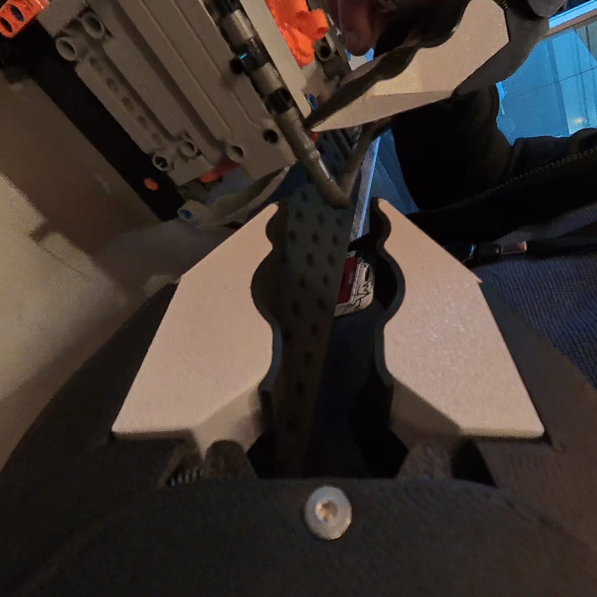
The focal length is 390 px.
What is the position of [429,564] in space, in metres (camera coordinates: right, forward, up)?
(0.016, 0.049, -0.030)

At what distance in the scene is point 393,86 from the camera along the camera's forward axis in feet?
0.406

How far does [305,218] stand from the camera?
0.926 feet

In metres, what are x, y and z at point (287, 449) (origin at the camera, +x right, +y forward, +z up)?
(-0.004, 0.228, -0.079)

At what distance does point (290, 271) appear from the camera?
0.842ft

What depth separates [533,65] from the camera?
304.9cm

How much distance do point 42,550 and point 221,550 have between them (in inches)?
0.95

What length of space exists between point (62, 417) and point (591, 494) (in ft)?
0.270

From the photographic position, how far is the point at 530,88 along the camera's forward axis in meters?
2.986

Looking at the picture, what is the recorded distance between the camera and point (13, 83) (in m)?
0.152

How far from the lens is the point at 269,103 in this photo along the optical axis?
11.9cm

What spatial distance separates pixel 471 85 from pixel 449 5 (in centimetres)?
3.3

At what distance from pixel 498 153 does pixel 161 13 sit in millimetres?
345

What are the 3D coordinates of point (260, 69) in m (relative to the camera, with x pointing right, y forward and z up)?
(-0.012, 0.111, 0.072)

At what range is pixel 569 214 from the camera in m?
0.280

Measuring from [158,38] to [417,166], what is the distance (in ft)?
0.994

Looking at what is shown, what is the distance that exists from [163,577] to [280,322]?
191mm

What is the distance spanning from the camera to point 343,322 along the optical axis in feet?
0.990
